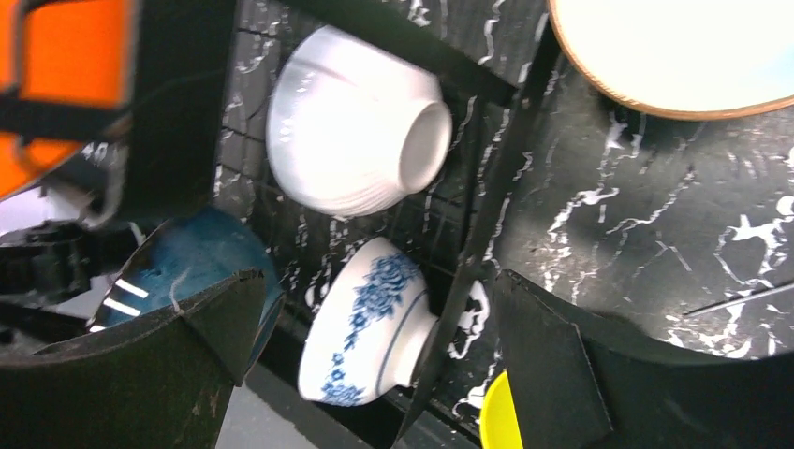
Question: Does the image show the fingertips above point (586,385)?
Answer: Yes.

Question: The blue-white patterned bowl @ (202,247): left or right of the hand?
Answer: Left.

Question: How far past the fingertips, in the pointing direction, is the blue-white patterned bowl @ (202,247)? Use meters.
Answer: About 0.046 metres.

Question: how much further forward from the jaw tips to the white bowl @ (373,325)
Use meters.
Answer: About 0.023 metres.

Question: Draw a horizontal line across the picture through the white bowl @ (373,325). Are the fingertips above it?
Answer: Yes.

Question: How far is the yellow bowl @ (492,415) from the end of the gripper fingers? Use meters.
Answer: About 0.164 metres.

